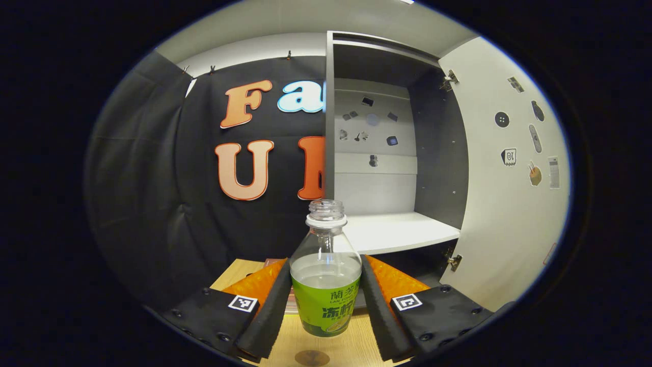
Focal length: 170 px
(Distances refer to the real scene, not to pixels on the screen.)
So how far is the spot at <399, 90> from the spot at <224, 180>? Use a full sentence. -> The distance separating the spot at <399, 90> and the spot at <224, 180> is roughly 944 millimetres.
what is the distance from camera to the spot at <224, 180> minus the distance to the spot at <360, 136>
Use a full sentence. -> The distance from the camera to the spot at <224, 180> exceeds that to the spot at <360, 136> by 136 millimetres.
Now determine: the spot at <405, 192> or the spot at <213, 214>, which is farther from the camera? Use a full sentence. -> Looking at the spot at <405, 192> and the spot at <213, 214>, the one further back is the spot at <213, 214>.
